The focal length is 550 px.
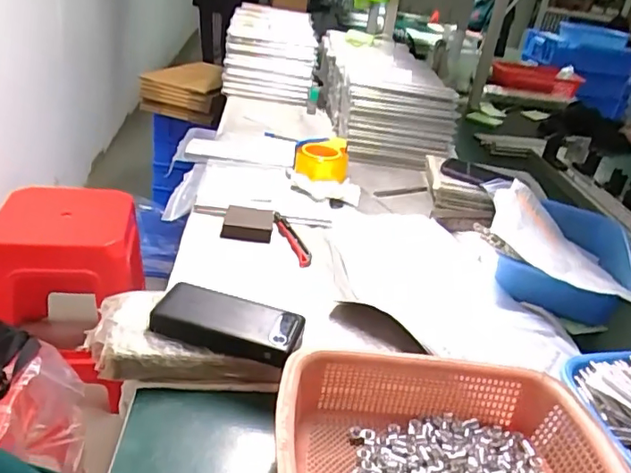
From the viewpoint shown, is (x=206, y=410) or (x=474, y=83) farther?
(x=474, y=83)

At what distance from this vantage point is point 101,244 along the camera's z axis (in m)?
1.216

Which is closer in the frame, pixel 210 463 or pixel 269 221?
pixel 210 463

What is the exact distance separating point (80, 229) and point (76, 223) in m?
0.039

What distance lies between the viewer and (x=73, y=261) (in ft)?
3.989

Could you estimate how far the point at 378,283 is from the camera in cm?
99.8

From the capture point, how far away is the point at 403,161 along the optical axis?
1.218 meters

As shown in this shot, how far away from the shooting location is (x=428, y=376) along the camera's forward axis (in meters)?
0.554

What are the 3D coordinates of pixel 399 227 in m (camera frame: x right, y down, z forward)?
(0.151, -0.017, 0.988)

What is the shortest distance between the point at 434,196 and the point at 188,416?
26.75 inches

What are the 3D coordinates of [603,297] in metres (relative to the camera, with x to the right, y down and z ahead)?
(0.382, 0.081, 0.727)

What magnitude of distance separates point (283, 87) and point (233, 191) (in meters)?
0.645

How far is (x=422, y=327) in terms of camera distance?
3.226 feet

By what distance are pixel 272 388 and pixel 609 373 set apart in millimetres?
358

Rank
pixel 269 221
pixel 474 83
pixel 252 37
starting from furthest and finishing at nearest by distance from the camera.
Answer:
pixel 474 83
pixel 252 37
pixel 269 221

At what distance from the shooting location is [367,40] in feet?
5.042

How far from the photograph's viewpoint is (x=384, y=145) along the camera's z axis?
1.214 m

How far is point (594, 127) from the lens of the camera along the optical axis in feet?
5.035

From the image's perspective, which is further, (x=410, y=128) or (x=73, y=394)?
(x=410, y=128)

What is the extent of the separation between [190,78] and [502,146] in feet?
3.267

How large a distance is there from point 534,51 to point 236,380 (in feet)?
7.838

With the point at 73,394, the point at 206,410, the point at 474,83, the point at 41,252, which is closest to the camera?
the point at 206,410

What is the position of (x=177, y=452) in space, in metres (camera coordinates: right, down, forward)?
(-0.125, 0.196, 0.495)
